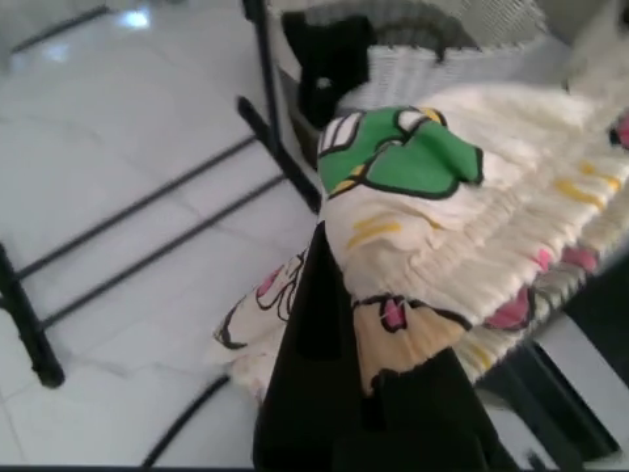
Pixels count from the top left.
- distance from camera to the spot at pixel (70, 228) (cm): 103.9
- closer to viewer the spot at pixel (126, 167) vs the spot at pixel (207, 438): spot at pixel (207, 438)
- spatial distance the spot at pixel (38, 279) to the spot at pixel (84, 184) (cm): 26.3
